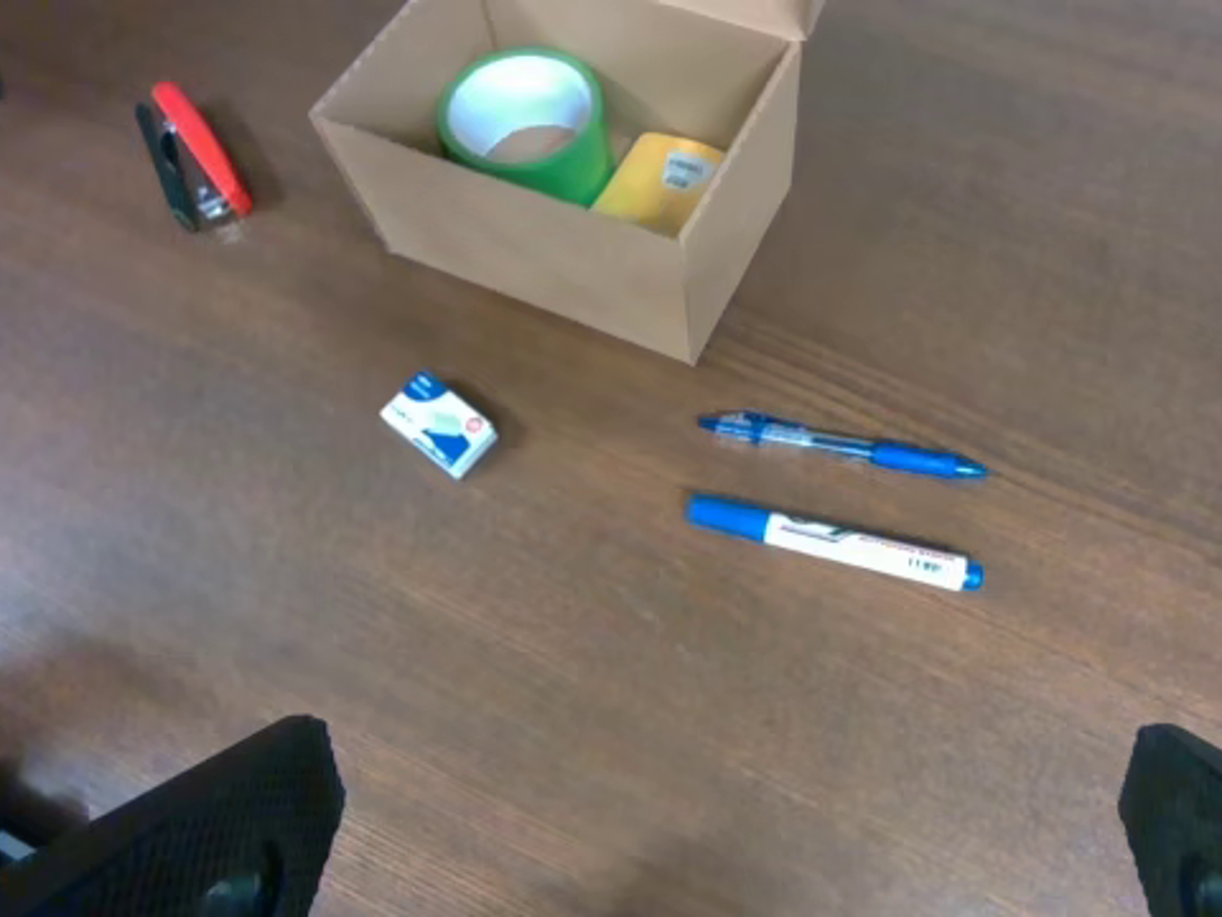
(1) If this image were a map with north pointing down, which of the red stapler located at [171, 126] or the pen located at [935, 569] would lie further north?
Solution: the pen
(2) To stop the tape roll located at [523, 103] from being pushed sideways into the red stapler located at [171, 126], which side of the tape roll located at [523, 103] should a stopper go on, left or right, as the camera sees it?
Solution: left
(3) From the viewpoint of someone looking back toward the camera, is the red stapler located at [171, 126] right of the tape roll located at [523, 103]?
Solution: yes
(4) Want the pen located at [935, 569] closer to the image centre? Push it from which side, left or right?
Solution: right
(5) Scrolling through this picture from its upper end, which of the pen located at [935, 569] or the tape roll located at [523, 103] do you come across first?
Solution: the tape roll
